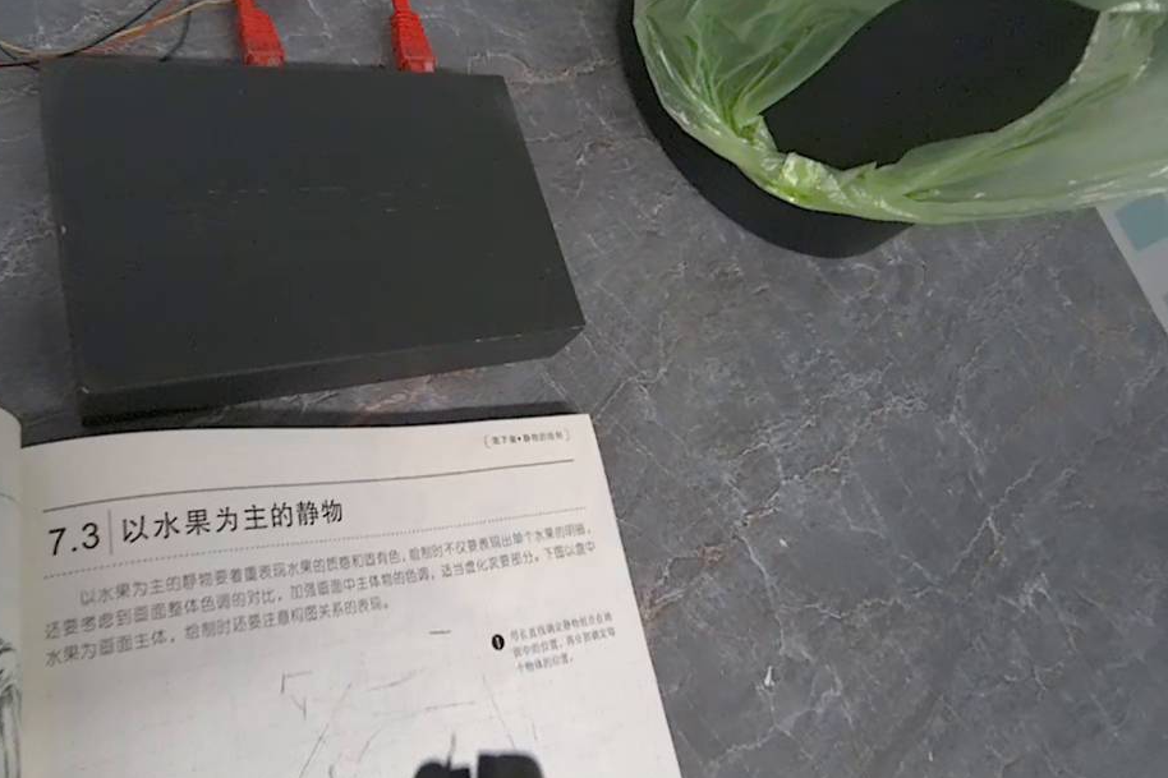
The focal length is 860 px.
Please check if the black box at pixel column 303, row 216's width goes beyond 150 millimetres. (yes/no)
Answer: no
